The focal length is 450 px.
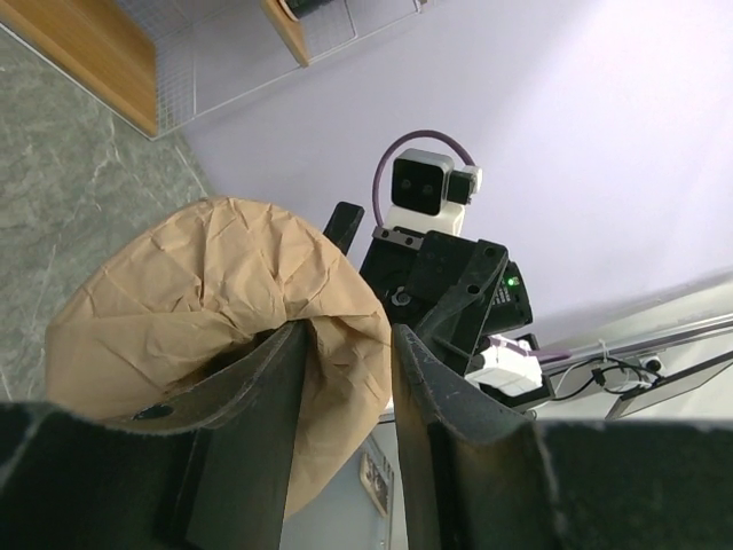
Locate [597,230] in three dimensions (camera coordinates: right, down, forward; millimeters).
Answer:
(403, -82, 773)

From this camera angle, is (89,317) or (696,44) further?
(696,44)

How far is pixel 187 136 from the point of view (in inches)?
30.31

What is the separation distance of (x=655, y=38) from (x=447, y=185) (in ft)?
1.772

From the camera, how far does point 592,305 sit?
0.838 metres

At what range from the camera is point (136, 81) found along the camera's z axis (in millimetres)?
621

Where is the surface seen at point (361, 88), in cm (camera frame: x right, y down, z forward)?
(-0.6, -29.9, 70.8)

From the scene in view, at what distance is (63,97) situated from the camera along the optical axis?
503mm

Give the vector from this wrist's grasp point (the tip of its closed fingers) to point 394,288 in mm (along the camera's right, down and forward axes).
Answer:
(28, -10, 181)

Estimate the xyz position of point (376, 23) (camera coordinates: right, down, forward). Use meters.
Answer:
(0.014, -0.322, 0.564)

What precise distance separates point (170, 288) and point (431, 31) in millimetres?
667

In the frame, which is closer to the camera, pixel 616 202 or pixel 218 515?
pixel 218 515

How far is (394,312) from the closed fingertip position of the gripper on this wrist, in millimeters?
176

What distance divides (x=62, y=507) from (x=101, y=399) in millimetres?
107

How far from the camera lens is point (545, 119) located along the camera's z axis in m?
0.700

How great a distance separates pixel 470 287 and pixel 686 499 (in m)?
0.261

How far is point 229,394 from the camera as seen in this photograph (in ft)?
0.276

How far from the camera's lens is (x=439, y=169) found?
1.062ft

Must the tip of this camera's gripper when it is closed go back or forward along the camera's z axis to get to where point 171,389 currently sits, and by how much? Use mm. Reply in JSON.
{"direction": "back", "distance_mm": 18}

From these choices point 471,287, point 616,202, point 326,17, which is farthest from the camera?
point 616,202

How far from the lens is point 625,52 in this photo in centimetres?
64.6

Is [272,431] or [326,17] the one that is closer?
[272,431]

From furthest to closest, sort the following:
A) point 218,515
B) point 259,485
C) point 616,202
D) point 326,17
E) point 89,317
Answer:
point 616,202
point 326,17
point 89,317
point 259,485
point 218,515

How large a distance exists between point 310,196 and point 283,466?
2.341 feet

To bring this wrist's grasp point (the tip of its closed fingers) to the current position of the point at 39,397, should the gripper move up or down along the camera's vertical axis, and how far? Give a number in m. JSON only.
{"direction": "down", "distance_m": 0.083}

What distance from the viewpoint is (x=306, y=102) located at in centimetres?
72.6

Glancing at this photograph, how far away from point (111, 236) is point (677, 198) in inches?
33.11
